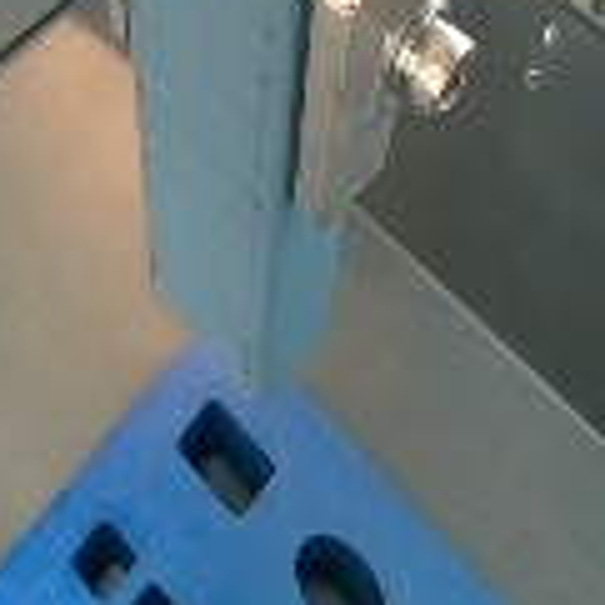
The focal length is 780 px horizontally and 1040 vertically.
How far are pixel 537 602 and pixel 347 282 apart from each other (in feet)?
0.551

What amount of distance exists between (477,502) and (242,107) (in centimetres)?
34.4

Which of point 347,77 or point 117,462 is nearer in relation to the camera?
point 347,77

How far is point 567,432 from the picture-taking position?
463 millimetres

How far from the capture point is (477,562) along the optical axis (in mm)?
426

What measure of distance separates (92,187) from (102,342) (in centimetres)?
8.9

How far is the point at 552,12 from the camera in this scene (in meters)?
0.393

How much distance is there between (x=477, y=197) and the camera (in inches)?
17.95

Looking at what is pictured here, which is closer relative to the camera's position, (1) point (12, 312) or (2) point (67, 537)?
(2) point (67, 537)

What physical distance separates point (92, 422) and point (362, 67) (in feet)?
1.169

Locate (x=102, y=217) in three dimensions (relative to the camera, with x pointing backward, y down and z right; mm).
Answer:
(-491, -41, -129)

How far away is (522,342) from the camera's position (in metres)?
0.475

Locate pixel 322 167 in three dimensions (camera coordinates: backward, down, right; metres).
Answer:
(-0.124, -0.016, 0.003)

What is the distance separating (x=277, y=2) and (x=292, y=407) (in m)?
0.295

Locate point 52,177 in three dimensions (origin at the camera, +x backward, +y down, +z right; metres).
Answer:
(-0.501, -0.062, -0.166)

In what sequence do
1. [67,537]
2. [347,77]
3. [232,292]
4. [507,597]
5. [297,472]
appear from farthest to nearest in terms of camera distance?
[507,597]
[297,472]
[67,537]
[232,292]
[347,77]

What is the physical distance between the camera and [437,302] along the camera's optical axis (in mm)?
491

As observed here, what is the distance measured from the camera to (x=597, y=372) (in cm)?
45.1

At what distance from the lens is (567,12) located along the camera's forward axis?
1.276ft

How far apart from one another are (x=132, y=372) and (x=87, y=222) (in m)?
0.089

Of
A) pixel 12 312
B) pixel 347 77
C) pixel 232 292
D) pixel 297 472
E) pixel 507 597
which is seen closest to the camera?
pixel 347 77

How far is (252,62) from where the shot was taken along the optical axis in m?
0.120
